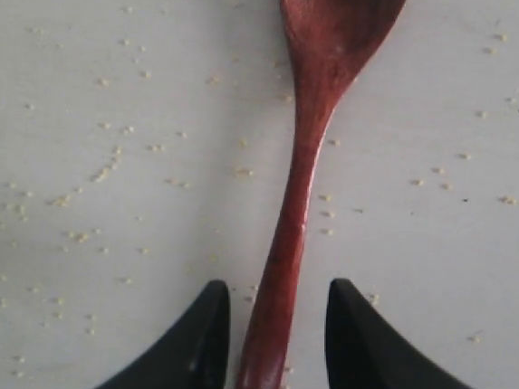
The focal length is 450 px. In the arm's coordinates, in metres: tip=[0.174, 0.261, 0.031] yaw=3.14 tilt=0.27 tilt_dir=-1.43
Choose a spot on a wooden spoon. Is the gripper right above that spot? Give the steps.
Wooden spoon: at (333, 32)
Going straight down, the gripper lands at: (280, 282)
Gap right in the image ~ 0.014 m
Gap up in the image ~ 0.081 m
Image right, in the arm's axes = (cos(yaw), sin(yaw)) = (cos(3.14), sin(3.14)) = (-1.000, 0.002)
Image up, in the arm's axes = (-sin(yaw), cos(yaw)) = (-0.002, -1.000)
Move = gap right * image right + gap up * image up = 0.014 * (-1.000, 0.002) + 0.081 * (-0.002, -1.000) = (-0.014, -0.081) m
New position = tip + move = (0.174, 0.261) + (-0.014, -0.081) = (0.160, 0.180) m
Distance to move = sqrt((-0.014)**2 + (-0.081)**2) = 0.082 m
Lined up (within 0.02 m)? 0.082 >= 0.02, so no
